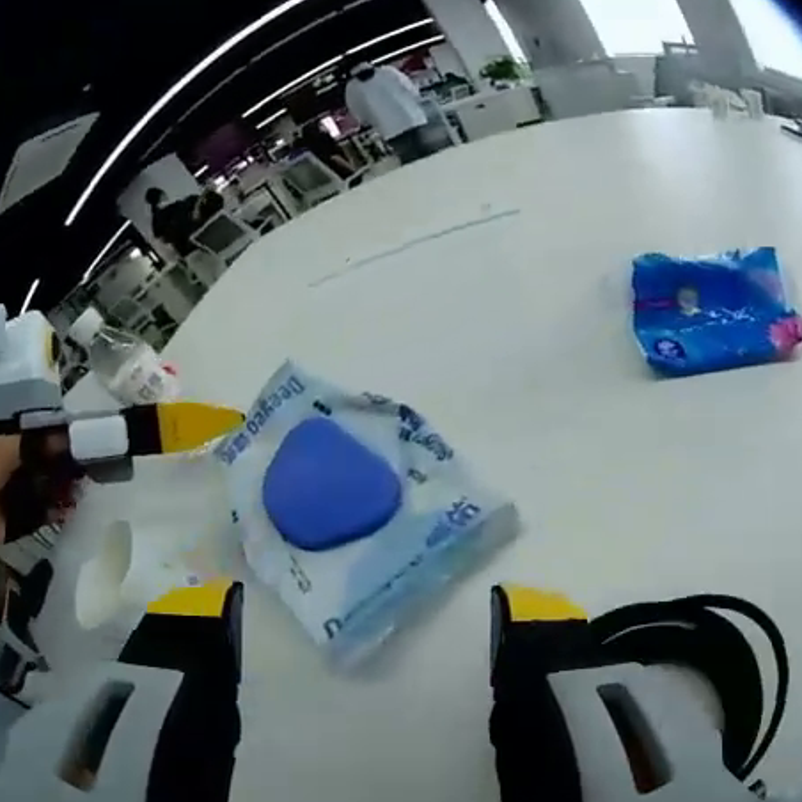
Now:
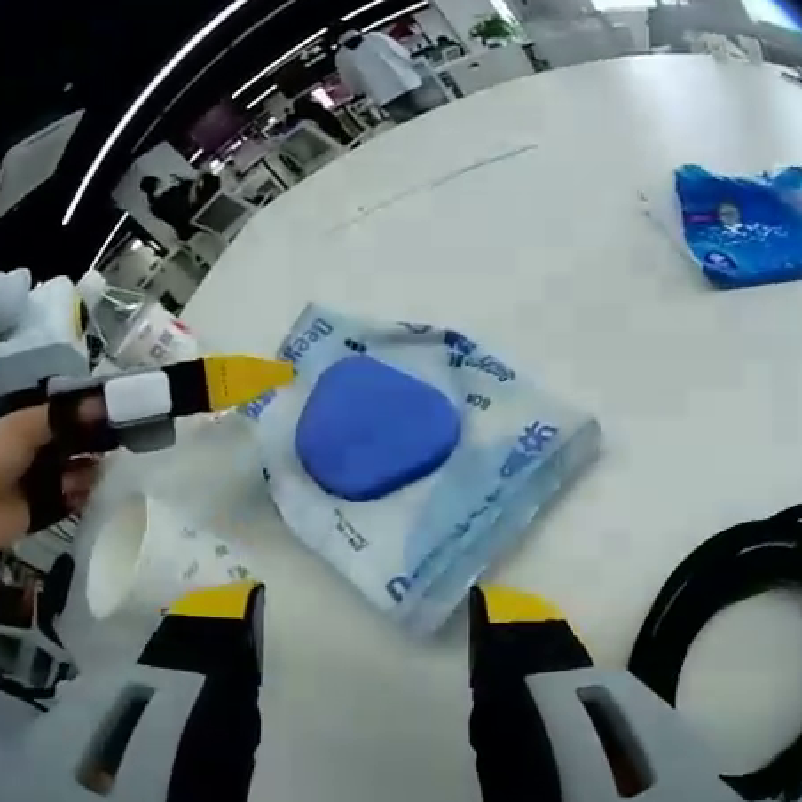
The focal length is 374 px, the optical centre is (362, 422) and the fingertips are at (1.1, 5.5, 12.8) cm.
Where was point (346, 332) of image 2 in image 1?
[316, 394]
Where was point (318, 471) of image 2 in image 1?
[278, 519]
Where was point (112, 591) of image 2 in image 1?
[100, 607]
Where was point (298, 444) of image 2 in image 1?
[265, 493]
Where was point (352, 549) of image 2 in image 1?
[300, 591]
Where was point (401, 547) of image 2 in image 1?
[339, 594]
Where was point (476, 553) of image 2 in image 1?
[397, 607]
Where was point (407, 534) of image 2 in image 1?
[344, 584]
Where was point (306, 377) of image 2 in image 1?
[274, 431]
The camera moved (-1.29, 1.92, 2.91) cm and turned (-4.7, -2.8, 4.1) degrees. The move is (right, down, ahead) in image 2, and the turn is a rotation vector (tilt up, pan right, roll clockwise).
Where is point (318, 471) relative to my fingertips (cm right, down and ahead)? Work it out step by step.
Same point in image 1: (278, 519)
Lens distortion: too large to triangulate
Estimated depth ≈ 19.3 cm
Right of the camera = (x − centre x) × depth ÷ focal length = (318 − 362) × 19.3 ÷ 374 = -2.3 cm
Down from the camera = (y − centre y) × depth ÷ focal length = (471 − 422) × 19.3 ÷ 374 = 2.5 cm
Offset = (right, down, depth) − fingertips = (-2.3, 2.5, 19.3) − (1.1, 5.5, 12.8) = (-3.4, -3.0, 6.5) cm
Between the fingers? no
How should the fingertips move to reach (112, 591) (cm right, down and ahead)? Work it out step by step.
Same point in image 1: (100, 607)
Lens distortion: too large to triangulate
Estimated depth ≈ 14.0 cm
Right of the camera ≈ -12.4 cm
Down from the camera ≈ 8.4 cm
Offset = (right, down, depth) − fingertips = (-12.4, 8.4, 14.0) − (1.1, 5.5, 12.8) = (-13.5, 2.9, 1.2) cm
Between the fingers? no
